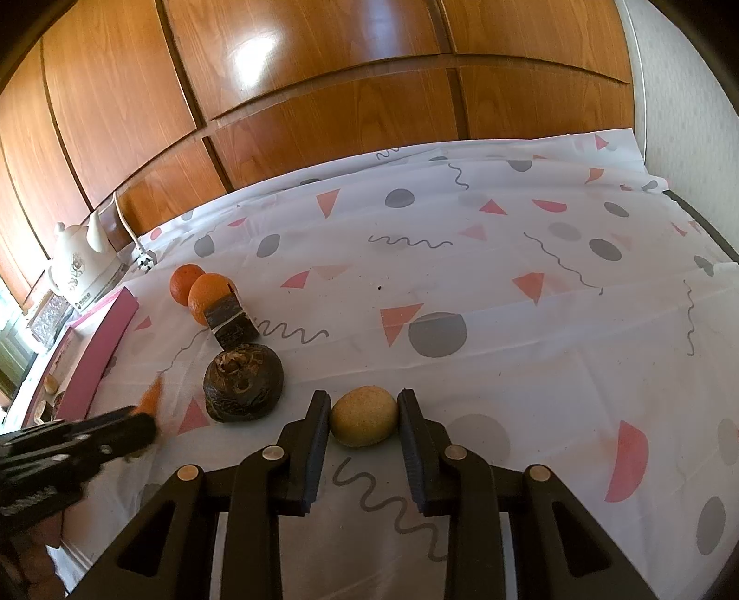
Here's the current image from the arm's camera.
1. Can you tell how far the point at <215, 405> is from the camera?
11.9 centimetres.
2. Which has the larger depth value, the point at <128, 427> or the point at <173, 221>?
The point at <173, 221>.
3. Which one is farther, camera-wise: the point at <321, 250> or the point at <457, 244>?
The point at <321, 250>.
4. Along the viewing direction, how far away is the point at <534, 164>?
23.6 centimetres.
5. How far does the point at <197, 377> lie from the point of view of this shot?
15.7 centimetres.
